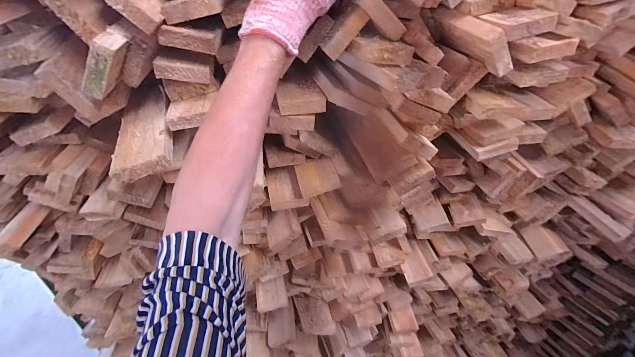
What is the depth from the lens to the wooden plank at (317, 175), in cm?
45.1
